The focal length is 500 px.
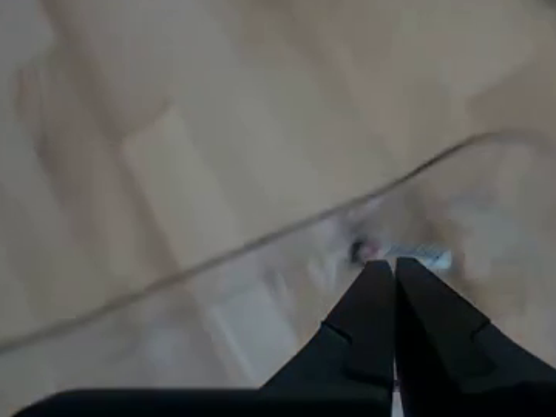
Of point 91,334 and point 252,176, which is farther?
point 91,334

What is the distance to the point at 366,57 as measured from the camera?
265 millimetres

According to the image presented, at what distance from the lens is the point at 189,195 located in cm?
29.0

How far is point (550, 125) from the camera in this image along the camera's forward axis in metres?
0.236

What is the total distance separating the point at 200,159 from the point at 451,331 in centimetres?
23.5

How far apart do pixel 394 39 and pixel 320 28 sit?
0.042m

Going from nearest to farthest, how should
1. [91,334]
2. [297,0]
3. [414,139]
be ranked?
[414,139], [297,0], [91,334]

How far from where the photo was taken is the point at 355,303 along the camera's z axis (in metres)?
0.081

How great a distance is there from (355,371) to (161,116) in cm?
26.0

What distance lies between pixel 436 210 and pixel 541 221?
0.051 meters

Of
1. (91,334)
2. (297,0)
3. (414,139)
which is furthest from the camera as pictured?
(91,334)

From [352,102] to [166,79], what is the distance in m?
0.111

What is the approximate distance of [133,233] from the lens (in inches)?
11.74

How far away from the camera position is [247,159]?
11.06 inches

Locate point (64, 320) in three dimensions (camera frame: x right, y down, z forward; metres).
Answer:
(-0.123, 0.065, 0.308)

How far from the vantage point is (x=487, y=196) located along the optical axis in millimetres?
243

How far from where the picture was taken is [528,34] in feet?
0.791

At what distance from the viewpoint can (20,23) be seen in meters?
0.329

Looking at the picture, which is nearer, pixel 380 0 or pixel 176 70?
pixel 380 0

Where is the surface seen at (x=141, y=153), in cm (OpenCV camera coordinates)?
(-7.8, -3.2, 30.0)

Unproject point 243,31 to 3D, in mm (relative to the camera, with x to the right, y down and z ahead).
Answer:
(-19, -101, 286)

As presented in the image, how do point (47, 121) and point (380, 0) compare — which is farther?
point (47, 121)

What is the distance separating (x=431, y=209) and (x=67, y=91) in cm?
22.7
